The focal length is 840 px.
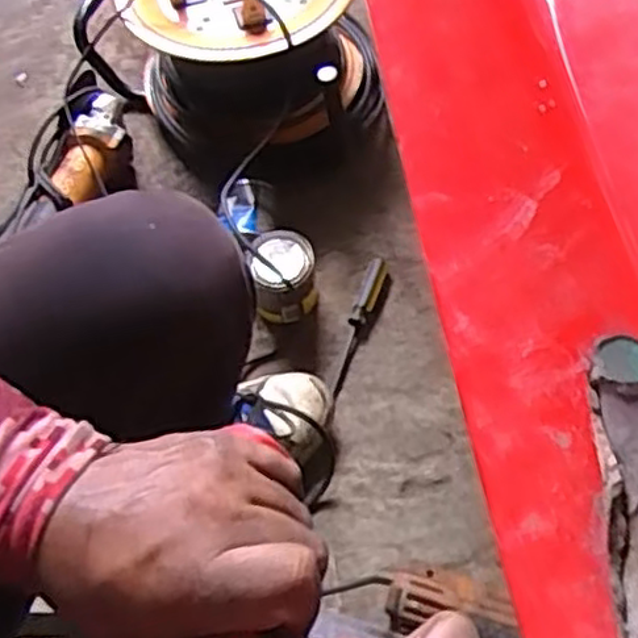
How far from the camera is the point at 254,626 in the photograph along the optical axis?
1.026ft

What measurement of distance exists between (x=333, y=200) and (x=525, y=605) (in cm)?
73.0

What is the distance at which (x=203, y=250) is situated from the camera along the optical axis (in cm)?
41.7

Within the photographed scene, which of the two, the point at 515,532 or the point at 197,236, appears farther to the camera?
the point at 197,236

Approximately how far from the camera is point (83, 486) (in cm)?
35.7

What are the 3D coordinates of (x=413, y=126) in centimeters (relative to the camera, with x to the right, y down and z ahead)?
(4.7, -9.5, 40.1)

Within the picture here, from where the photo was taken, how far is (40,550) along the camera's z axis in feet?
1.142

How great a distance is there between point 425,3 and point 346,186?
606 millimetres

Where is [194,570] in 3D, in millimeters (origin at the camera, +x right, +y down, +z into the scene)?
(-44, 87, 318)

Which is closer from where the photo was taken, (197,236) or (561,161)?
(561,161)

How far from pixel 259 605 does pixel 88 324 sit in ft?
0.524

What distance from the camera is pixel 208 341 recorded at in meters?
0.419

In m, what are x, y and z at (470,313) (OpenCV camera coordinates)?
(0.063, -0.004, 0.350)

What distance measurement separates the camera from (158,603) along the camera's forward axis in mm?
324

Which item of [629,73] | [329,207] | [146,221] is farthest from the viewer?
[329,207]

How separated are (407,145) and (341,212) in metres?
0.590

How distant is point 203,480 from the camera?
34.3cm

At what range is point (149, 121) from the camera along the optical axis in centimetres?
110.2

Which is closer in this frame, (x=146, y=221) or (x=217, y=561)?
(x=217, y=561)

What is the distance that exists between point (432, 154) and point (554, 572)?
0.185m

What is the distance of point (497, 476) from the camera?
329 millimetres

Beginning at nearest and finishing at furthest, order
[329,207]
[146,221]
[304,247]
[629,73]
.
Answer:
[629,73], [146,221], [304,247], [329,207]

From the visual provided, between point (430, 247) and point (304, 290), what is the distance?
517 millimetres
